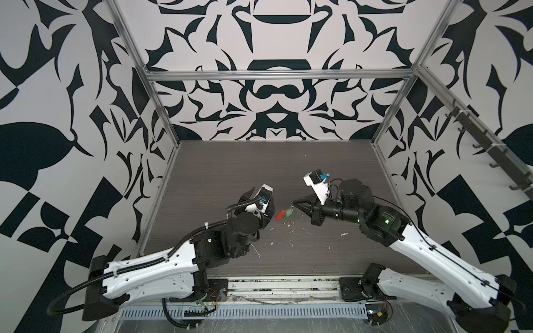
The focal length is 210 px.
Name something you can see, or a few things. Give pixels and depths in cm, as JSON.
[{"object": "small electronics board", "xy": [377, 314], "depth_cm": 71.0}, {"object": "white cable duct", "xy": [156, 313], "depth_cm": 71.0}, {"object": "black corrugated cable", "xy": [163, 308], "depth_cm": 71.2}, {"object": "aluminium base rail", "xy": [240, 289], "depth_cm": 76.3}]
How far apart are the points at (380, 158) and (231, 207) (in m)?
1.083
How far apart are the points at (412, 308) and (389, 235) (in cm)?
47.2
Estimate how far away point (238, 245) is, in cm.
49.6
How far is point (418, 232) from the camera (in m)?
0.466
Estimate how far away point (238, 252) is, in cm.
52.5
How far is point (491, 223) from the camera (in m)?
0.630
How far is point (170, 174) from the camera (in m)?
1.120
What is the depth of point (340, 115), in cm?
115.8
